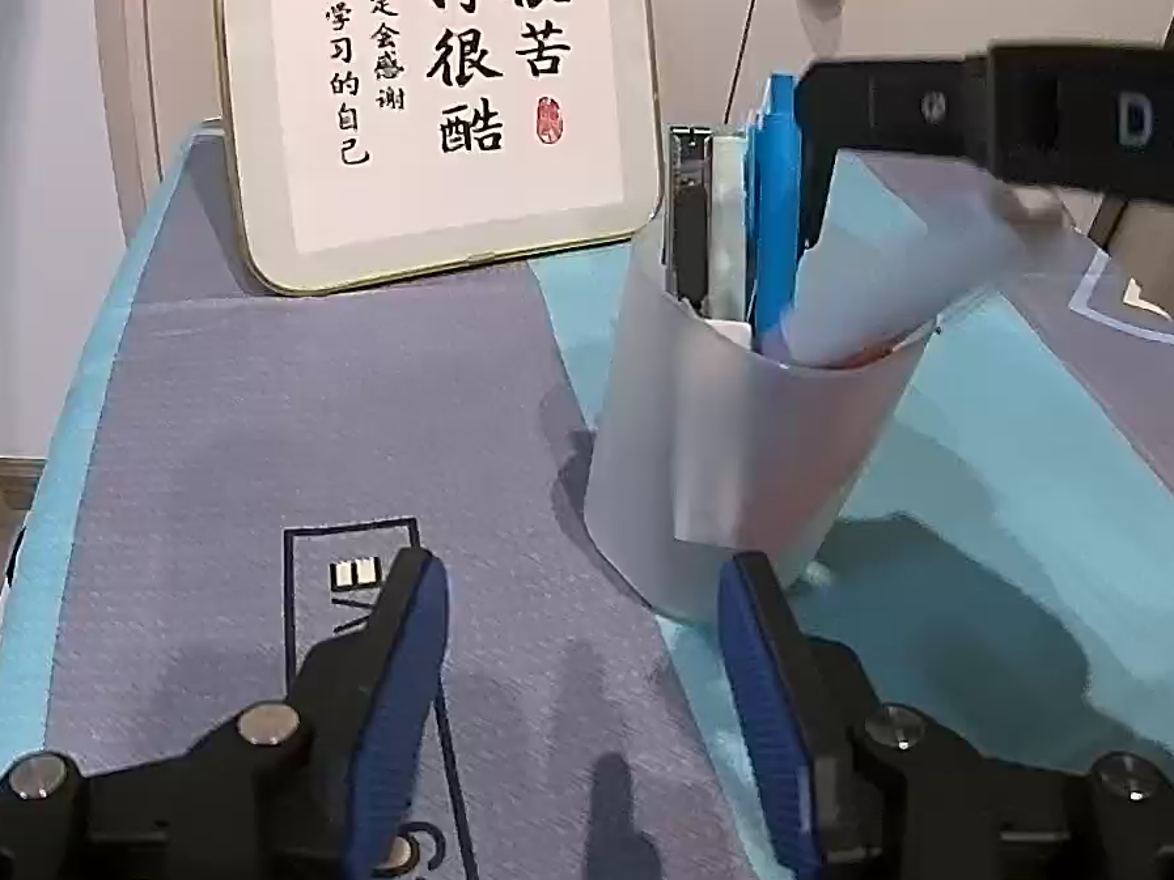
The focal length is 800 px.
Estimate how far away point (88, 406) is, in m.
0.239
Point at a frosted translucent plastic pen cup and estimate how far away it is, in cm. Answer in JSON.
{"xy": [723, 451], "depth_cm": 17.7}
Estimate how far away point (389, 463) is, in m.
0.247
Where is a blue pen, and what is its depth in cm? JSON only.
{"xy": [774, 144], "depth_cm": 19.3}
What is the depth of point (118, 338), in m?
0.267
